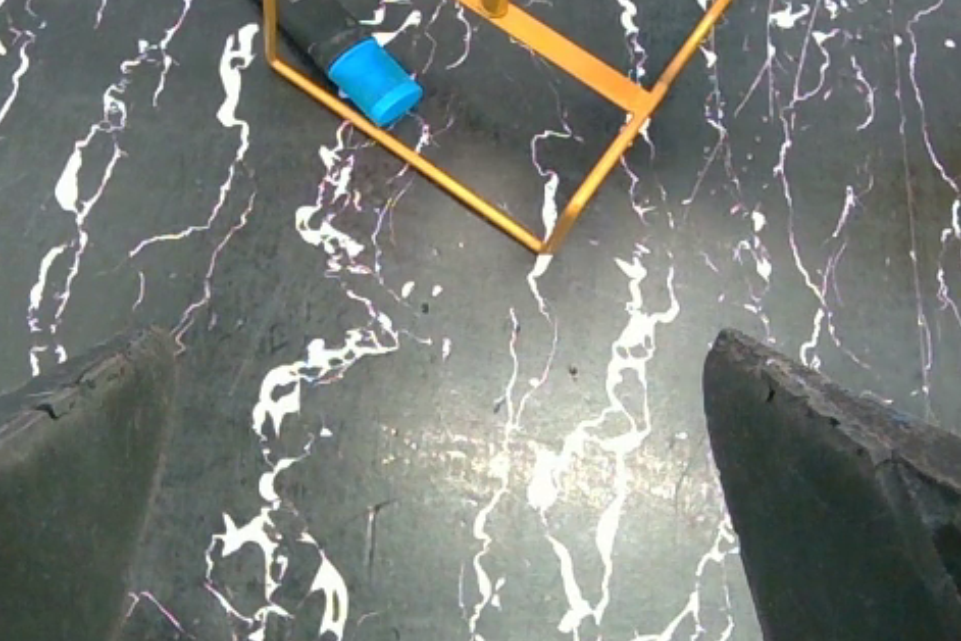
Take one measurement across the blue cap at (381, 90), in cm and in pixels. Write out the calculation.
Actual size: about 3.7 cm
Edges: (344, 53), (405, 113)
Size in pixels = sqrt((405 - 344)^2 + (113 - 53)^2) = 86 px
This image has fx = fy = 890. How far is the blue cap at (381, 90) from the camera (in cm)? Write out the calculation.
Depth = focal length * actual size / size in pixels = 890 * 3.7 / 86 = 38.3 cm
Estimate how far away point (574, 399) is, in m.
0.345
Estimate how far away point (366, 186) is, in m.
0.371
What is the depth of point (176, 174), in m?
0.366
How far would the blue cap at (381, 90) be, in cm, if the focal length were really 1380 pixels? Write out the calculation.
Depth = focal length * actual size / size in pixels = 1380 * 3.7 / 86 = 59.4 cm
